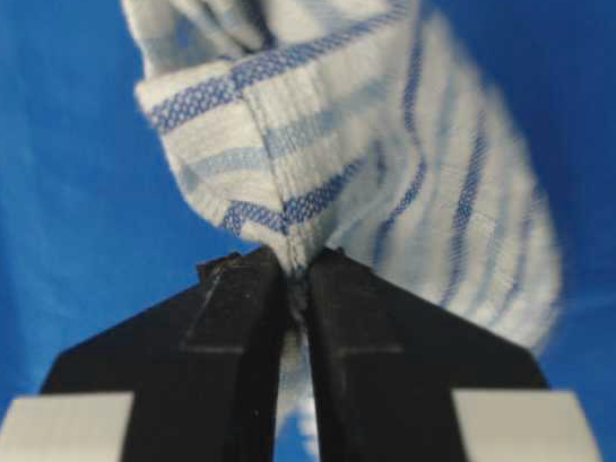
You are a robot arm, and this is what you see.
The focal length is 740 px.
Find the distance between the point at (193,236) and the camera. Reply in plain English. The camera is 29 cm from the point at (193,236).
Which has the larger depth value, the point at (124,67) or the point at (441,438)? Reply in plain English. The more distant is the point at (124,67).
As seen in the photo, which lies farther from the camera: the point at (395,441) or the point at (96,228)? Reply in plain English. The point at (96,228) is farther.
